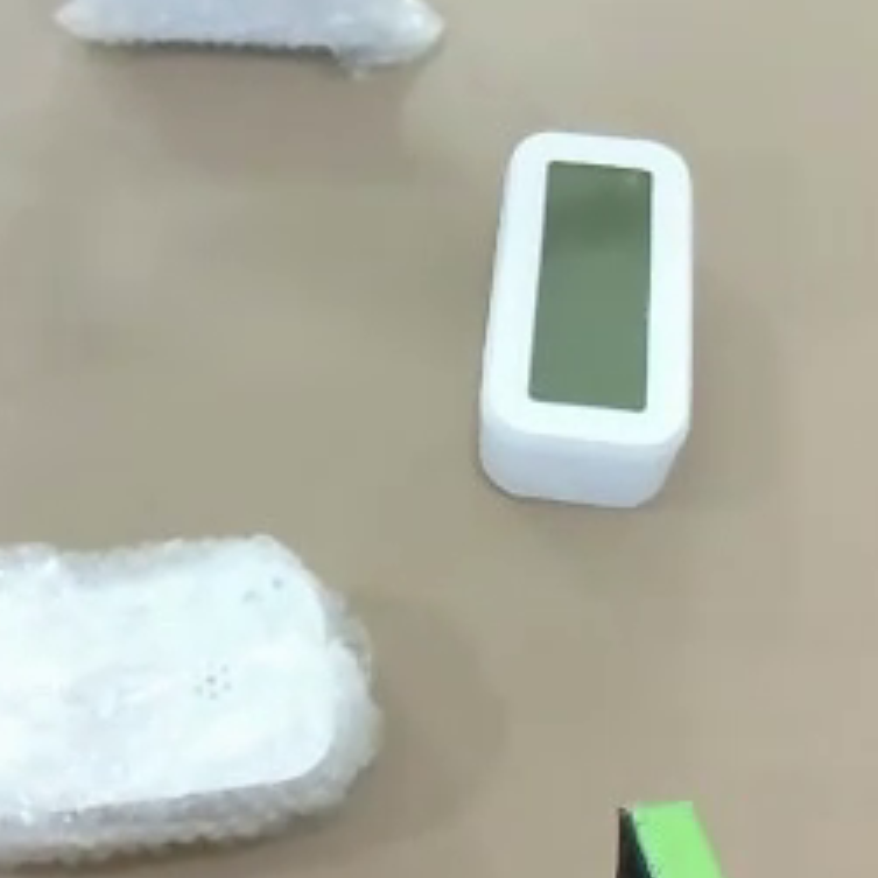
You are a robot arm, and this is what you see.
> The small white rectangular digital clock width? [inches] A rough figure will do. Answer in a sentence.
I'd say 3 inches.
